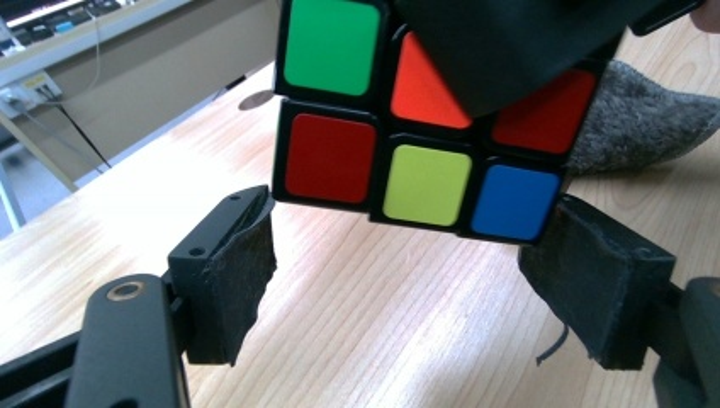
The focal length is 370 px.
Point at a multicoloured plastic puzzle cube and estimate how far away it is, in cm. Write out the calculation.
Position in the image: (386, 155)
Opposite edges: (275, 87), (568, 154)
Apparent size = √((568 − 275)² + (154 − 87)²) = 301 px
Actual size ≈ 6.8 cm
Distance = focal length × actual size ÷ apparent size = 370 × 6.8 ÷ 301 = 8.4 cm
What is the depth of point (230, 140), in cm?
38.1
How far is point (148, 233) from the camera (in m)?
0.291
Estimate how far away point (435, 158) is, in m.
0.085
